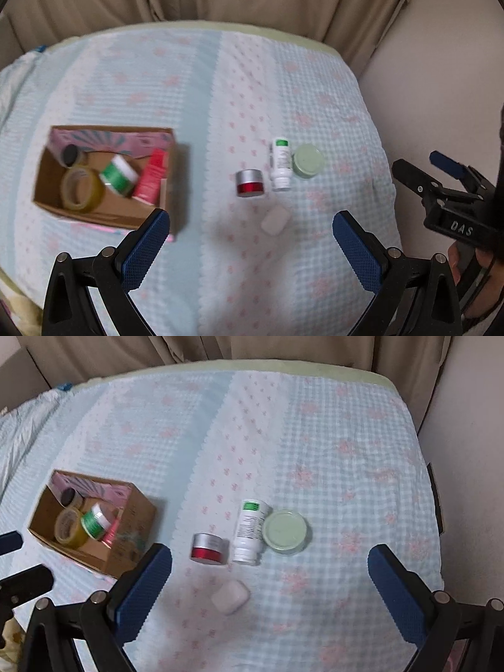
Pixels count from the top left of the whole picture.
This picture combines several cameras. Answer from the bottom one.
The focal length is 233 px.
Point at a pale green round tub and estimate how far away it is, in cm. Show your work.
Position in the image: (287, 532)
Edges: (262, 526), (306, 537)
Size in pixels = √((306 - 262)² + (537 - 526)²) = 45 px
Physical size ≈ 7.2 cm
Distance from the camera = focal length × physical size / size in pixels = 233 × 7.2 / 45 = 37.3 cm
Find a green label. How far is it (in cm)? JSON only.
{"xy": [249, 532], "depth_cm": 35.5}
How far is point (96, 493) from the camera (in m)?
0.43
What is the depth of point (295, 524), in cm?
35.7
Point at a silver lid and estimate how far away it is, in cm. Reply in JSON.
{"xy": [209, 544], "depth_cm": 34.8}
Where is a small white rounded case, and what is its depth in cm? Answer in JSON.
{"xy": [230, 597], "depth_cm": 33.1}
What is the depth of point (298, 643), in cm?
28.0
